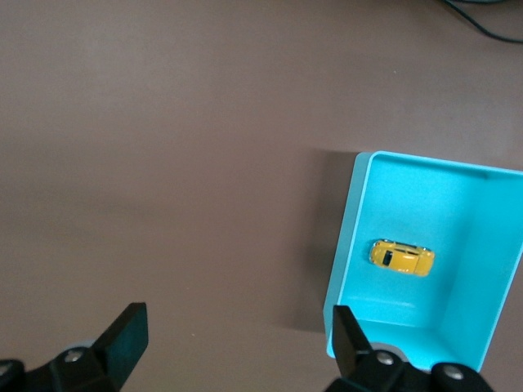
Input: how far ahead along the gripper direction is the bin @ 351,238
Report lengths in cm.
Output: 27.4 centimetres
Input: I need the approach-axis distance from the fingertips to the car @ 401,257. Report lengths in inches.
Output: 13.4 inches
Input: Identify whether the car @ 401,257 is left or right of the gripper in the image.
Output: Right
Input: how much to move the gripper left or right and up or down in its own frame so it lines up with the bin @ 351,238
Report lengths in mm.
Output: Right 136 millimetres; down 29 millimetres
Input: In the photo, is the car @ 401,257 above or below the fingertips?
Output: Above
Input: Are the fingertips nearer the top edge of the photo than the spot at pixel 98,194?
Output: No
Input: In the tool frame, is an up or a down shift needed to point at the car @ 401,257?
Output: Down
